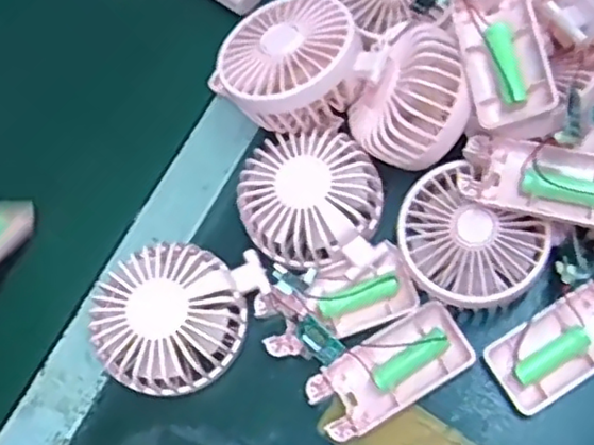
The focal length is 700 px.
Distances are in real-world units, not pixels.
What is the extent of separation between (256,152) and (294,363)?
0.428 ft

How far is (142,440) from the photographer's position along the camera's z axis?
431 millimetres

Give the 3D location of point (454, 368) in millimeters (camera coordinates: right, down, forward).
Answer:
(93, 85, 402)

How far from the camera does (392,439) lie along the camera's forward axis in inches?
15.86

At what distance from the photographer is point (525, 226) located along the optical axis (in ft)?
1.270

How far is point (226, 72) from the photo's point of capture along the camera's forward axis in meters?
0.436

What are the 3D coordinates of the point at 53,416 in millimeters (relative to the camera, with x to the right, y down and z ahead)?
(-140, 115, 442)

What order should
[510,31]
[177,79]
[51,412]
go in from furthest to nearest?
[177,79]
[51,412]
[510,31]

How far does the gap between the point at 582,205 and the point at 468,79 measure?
97 mm

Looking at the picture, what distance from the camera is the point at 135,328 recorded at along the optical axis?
0.406 metres

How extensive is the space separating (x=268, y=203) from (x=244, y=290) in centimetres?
5.4

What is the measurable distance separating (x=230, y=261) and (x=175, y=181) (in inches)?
3.12

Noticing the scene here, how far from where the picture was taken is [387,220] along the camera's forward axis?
1.413 ft

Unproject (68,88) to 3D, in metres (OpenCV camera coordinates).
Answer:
(-0.174, -0.105, 0.583)

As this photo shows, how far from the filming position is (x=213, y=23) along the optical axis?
54.0 centimetres

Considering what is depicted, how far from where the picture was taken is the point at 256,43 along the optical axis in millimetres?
433

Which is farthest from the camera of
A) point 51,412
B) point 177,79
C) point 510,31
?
point 177,79

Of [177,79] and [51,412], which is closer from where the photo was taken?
[51,412]

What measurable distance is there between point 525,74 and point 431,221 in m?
0.099

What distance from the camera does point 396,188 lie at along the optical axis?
1.431 feet

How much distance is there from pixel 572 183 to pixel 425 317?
11.6 centimetres
